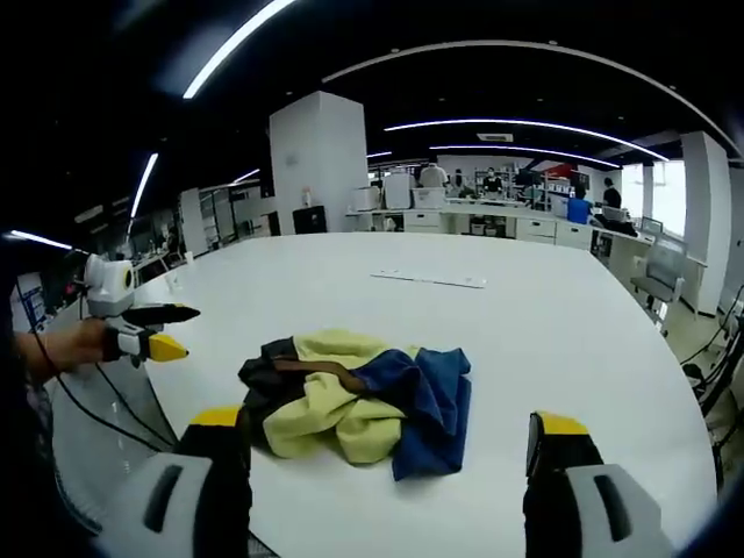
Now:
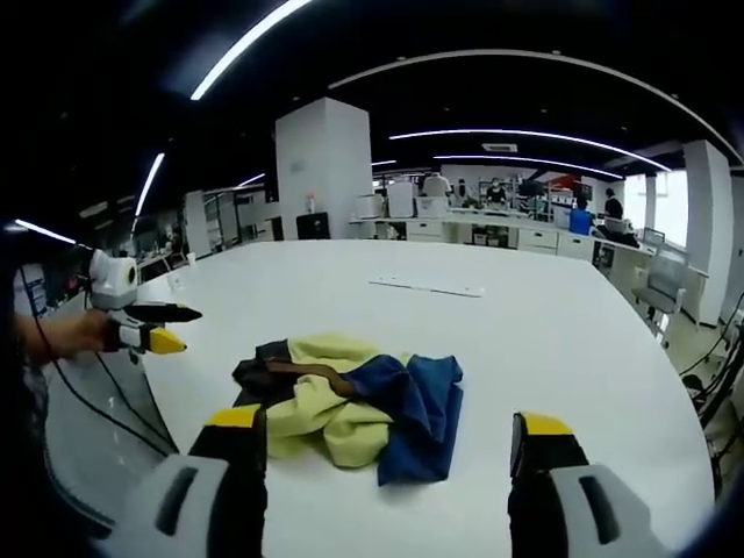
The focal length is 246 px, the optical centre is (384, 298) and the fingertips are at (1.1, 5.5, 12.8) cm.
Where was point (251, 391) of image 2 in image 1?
[260, 391]
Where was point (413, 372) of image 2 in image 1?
[422, 366]
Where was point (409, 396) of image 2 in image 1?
[420, 391]
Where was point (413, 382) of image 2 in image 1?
[423, 376]
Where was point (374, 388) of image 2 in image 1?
[385, 384]
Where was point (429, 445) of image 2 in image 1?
[441, 438]
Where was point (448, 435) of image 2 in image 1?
[459, 427]
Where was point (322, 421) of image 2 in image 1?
[335, 419]
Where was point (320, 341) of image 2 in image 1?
[326, 337]
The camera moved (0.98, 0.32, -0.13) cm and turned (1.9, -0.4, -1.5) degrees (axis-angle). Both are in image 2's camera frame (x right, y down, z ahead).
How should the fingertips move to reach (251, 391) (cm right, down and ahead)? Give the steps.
In image 1: (260, 391)
Lens distortion: too large to triangulate
Depth by eye ≈ 27.2 cm
Right of the camera ≈ -17.3 cm
Down from the camera ≈ 12.1 cm
Offset = (right, down, depth) - fingertips = (-17.3, 12.1, 27.2) - (1.1, 5.5, 12.8) = (-18.4, 6.6, 14.4) cm
Would closing now pinch that exact spot? no
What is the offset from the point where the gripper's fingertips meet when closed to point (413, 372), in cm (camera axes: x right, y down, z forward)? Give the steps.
In image 1: (422, 366)
Lens distortion: small
With the camera's turn undone = (422, 366) rotated by (-1.9, 0.4, 1.5) degrees = (422, 376)
Parallax in x = 422 - 413 = 9 px, too small to triangulate
Depth by eye ≈ 26.7 cm
Right of the camera ≈ 3.3 cm
Down from the camera ≈ 8.3 cm
Offset = (right, down, depth) - fingertips = (3.3, 8.3, 26.7) - (1.1, 5.5, 12.8) = (2.2, 2.8, 13.9) cm
Would closing now pinch that exact spot? no
